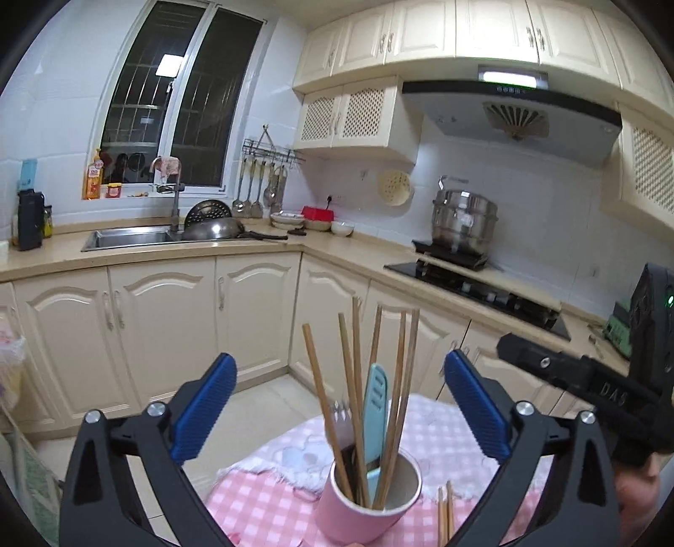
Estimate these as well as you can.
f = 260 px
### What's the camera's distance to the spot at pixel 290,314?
1.319 metres

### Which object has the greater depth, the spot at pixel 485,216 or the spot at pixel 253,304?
the spot at pixel 253,304

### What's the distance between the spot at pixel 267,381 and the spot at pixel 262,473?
1.193 metres

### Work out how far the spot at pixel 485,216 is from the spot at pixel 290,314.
1.029 metres

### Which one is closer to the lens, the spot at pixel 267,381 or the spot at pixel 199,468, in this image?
the spot at pixel 199,468

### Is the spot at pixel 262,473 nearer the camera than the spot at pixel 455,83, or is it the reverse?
the spot at pixel 262,473

